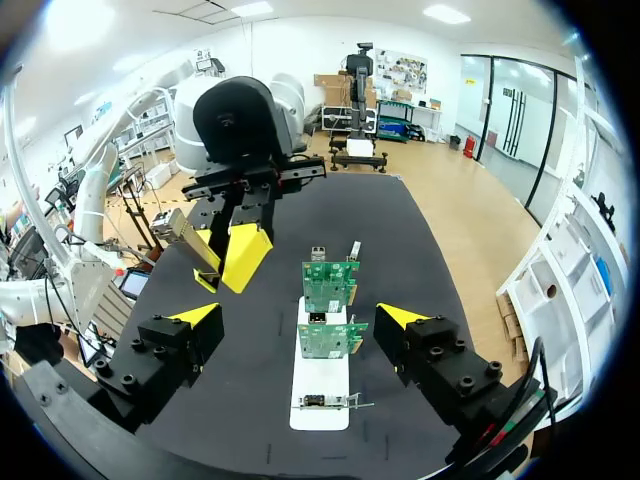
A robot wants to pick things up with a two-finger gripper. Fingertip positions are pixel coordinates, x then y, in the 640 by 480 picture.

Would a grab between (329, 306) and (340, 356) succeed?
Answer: Yes

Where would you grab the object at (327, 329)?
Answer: [[286, 331], [374, 332]]

